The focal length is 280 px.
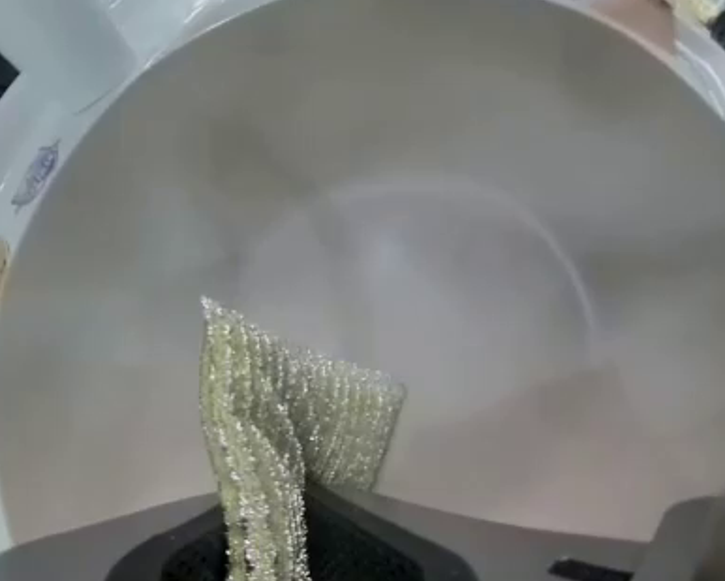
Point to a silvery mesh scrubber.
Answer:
(280, 465)

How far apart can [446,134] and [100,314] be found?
0.652 ft

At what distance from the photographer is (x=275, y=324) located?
0.15m

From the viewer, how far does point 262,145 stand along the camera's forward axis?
14.3 cm

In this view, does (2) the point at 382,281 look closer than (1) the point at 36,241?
No

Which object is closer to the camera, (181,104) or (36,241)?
(36,241)

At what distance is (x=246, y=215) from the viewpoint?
149mm

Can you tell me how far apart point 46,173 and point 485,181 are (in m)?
0.23

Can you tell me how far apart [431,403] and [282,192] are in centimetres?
13.9

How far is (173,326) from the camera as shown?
0.12 m

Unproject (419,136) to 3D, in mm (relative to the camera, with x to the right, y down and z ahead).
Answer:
(34, -85, 157)

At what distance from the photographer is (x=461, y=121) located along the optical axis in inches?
5.94

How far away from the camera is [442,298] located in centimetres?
15.7

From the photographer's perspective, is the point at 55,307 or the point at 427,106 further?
the point at 427,106

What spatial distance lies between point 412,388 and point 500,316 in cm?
6.3

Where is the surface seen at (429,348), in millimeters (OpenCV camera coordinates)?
(36, 30, 150)

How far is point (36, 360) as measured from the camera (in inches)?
2.50

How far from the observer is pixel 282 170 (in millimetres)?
152
